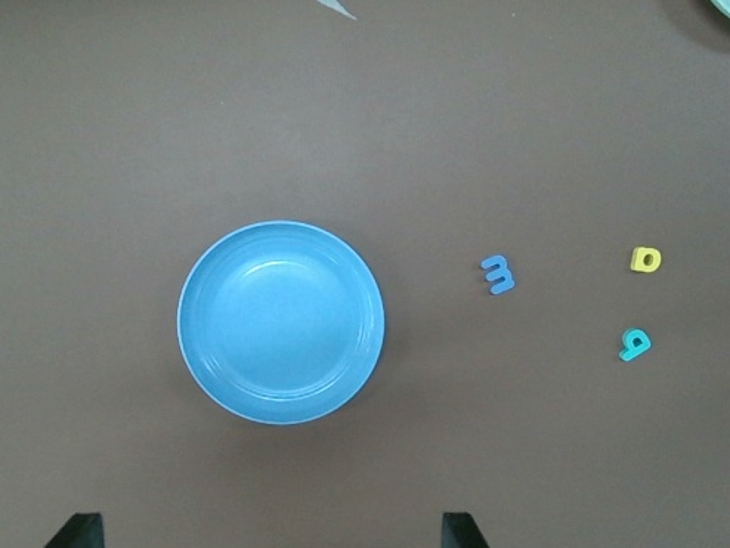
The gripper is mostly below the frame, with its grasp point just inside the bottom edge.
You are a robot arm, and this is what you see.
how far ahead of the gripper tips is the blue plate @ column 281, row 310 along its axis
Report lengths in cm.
40.4
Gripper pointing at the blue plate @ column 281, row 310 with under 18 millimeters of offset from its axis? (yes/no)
no
